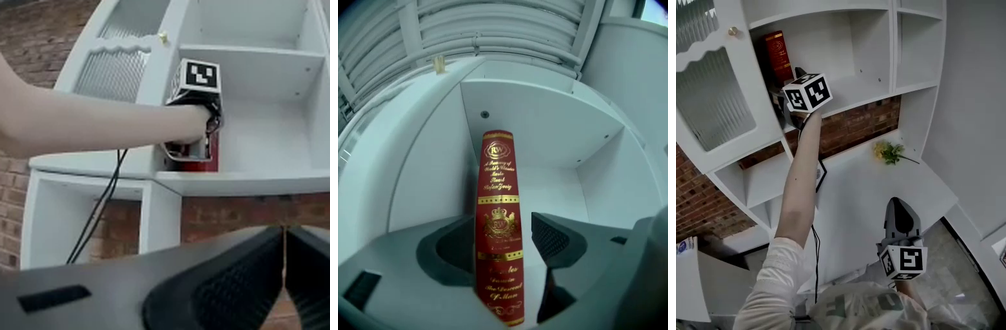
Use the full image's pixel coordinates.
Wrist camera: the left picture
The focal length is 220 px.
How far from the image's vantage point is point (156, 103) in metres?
0.463

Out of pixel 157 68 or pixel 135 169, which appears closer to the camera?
pixel 135 169

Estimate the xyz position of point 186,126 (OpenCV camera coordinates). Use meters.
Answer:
(0.031, -0.057, 0.342)

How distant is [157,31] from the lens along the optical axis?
539mm

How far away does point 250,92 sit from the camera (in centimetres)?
61.5

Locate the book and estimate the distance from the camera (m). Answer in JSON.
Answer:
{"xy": [195, 159], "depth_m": 0.394}

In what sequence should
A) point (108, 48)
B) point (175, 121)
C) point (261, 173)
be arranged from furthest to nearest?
point (108, 48) > point (261, 173) > point (175, 121)

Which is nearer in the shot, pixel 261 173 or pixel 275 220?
pixel 261 173

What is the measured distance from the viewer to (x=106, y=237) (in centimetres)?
77.6

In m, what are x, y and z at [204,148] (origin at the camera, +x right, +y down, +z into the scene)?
(0.066, -0.027, 0.389)

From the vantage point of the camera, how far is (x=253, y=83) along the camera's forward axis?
571 mm

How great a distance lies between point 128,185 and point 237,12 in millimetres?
666

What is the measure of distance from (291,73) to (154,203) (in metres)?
0.471

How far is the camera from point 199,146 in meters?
0.390

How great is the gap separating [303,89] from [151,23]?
48.3cm

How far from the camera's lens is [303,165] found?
57.1cm

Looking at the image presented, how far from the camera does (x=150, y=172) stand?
1.407ft

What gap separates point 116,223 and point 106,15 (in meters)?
0.623
